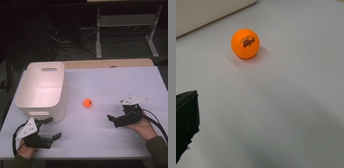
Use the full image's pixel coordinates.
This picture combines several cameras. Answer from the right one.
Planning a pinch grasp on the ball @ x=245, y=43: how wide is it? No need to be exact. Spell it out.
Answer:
thirty-seven millimetres
